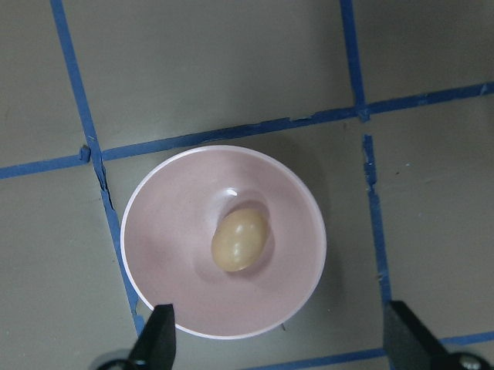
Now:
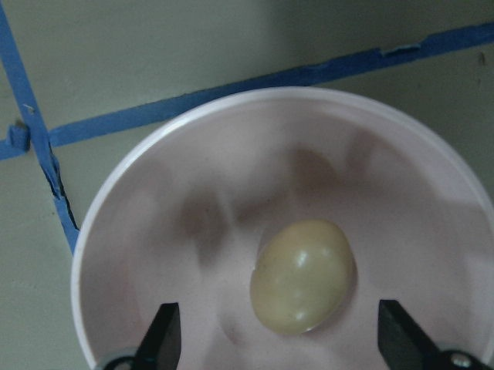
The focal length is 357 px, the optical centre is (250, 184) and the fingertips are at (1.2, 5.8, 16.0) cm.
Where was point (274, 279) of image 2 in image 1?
[223, 238]
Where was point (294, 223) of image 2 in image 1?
[236, 210]
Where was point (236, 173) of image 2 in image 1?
[207, 181]
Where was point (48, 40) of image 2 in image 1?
[105, 102]
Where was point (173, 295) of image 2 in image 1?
[168, 249]
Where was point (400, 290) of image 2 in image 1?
[290, 248]
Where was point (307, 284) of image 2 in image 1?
[241, 241]
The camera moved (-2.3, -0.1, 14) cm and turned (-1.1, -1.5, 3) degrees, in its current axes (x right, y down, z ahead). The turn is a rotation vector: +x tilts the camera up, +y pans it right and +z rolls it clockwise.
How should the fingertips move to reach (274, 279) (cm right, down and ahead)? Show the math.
In image 1: (223, 238)
Lens distortion: small
Corrected for the turn = (223, 238) rotated by (1.1, 1.5, -3) degrees = (235, 232)
Parallax in y = 232 − 279 = -47 px
Pixels from centre = 232 − 184 = 48 px
Depth = (focal length × move down − pixels from centre × move ahead) / parallax = (357 × (-0.1) − 48 × 14) / (-47) = (-35.7 − 672) / (-47) = -707.7 / (-47) = 15.1 cm
Right of the camera = (x − centre x) × depth / focal length = (274 − 250) × 15.1 / 357 = 1.0 cm
Down from the camera = (y − centre y) × depth / focal length = (279 − 184) × 15.1 / 357 = 4.0 cm
Offset = (right, down, depth) − fingertips = (1.0, 4.0, 15.1) − (1.2, 5.8, 16.0) = (-0.2, -1.8, -0.9) cm
Would closing now pinch that exact spot? no
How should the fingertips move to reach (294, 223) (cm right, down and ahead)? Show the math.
In image 1: (236, 210)
Lens distortion: small
Corrected for the turn = (236, 210) rotated by (1.1, 1.5, -3) degrees = (247, 204)
Parallax in x = 247 − 294 = -47 px
Pixels from centre = 247 − 250 = -3 px
Depth = (focal length × move right − pixels from centre × move ahead) / parallax = (357 × (-2.3) − (-3) × 14) / (-47) = (-821.1 − (-42)) / (-47) = -779.1 / (-47) = 16.6 cm
Right of the camera = (x − centre x) × depth / focal length = (294 − 250) × 16.6 / 357 = 2.0 cm
Down from the camera = (y − centre y) × depth / focal length = (223 − 184) × 16.6 / 357 = 1.8 cm
Offset = (right, down, depth) − fingertips = (2.0, 1.8, 16.6) − (1.2, 5.8, 16.0) = (0.8, -4.0, 0.6) cm
Would closing now pinch that exact spot? no
